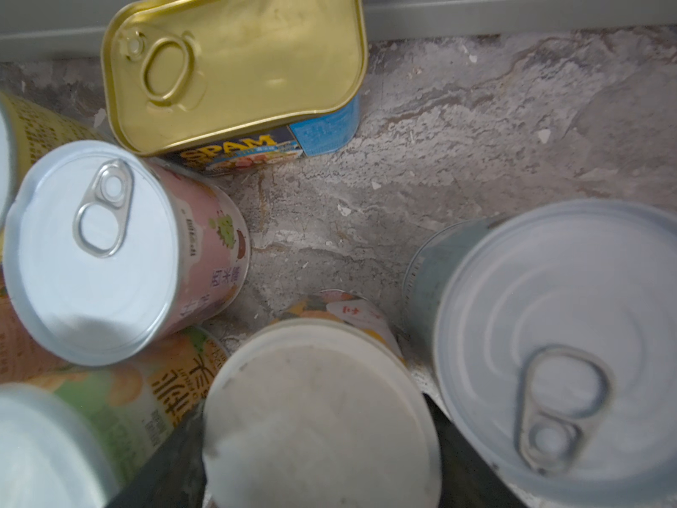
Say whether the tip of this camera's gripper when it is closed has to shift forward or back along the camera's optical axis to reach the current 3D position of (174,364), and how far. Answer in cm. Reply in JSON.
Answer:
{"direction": "forward", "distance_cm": 2.1}

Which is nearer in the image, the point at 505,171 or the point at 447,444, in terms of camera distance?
the point at 447,444

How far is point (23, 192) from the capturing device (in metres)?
0.094

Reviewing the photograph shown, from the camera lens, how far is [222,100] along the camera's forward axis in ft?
0.332

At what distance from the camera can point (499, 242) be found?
8.2 centimetres

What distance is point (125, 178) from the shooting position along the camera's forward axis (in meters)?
0.092

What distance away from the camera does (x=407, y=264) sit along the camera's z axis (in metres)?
0.144

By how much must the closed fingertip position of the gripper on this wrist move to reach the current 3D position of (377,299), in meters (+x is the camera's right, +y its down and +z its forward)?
(0.029, -0.028, 0.051)

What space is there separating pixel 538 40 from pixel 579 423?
0.145 meters

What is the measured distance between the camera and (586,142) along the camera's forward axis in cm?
13.7

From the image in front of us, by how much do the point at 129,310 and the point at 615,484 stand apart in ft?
0.498

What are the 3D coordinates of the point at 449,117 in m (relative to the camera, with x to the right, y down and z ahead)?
(0.052, -0.061, 0.140)

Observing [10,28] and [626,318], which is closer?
[626,318]

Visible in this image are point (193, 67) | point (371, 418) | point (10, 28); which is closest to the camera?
point (371, 418)

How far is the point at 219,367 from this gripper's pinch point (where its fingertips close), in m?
0.066

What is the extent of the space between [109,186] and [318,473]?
109 mm

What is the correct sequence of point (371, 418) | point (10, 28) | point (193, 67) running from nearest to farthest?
point (371, 418) < point (193, 67) < point (10, 28)

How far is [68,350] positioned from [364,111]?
0.158m

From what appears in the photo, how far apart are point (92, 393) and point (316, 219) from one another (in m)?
0.109

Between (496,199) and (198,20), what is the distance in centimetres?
14.4

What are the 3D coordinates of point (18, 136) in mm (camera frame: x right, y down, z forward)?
(-125, -43, 97)

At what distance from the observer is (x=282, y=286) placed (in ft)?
0.491

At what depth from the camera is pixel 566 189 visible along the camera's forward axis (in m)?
0.138

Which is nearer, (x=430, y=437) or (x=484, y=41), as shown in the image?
(x=430, y=437)

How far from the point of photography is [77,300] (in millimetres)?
96

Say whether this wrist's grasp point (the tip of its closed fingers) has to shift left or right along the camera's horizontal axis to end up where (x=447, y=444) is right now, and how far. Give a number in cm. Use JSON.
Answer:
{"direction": "right", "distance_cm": 3.8}

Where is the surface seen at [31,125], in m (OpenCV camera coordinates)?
(-0.127, -0.050, 0.104)
